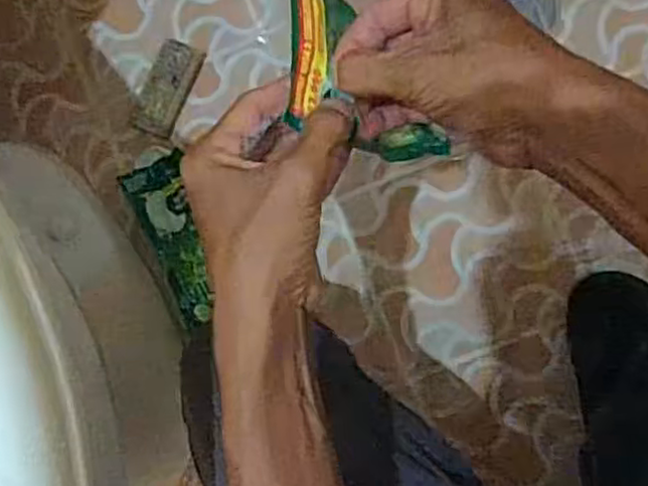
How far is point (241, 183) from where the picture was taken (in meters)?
0.318

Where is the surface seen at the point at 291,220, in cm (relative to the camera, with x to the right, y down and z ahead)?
(-1.5, -1.0, 30.3)

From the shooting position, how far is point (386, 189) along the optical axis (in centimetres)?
73.4

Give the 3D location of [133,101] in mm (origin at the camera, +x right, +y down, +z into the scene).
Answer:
(-211, -156, 760)

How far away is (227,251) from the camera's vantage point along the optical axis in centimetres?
31.0

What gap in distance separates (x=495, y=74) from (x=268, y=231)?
0.379 feet

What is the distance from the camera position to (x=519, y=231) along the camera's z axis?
28.31 inches

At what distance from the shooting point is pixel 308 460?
1.032 ft

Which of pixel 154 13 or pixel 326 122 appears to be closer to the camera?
pixel 326 122

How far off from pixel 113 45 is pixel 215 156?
503 millimetres

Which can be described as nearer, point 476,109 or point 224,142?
point 476,109

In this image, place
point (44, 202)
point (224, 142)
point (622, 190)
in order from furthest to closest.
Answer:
point (44, 202), point (224, 142), point (622, 190)

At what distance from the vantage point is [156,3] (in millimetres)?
766

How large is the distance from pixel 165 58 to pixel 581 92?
55.2cm

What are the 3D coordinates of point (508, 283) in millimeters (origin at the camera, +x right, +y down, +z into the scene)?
(185, 41, 722)

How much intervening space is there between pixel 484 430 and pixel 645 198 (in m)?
0.462

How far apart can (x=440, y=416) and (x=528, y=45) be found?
19.04 inches

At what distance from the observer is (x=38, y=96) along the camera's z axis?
77.1 cm

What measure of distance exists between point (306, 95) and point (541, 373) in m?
0.474

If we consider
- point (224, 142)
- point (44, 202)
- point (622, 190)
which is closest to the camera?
point (622, 190)

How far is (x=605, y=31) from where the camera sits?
2.414 ft

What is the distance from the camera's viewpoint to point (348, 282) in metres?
0.735

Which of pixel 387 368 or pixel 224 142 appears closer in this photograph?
pixel 224 142
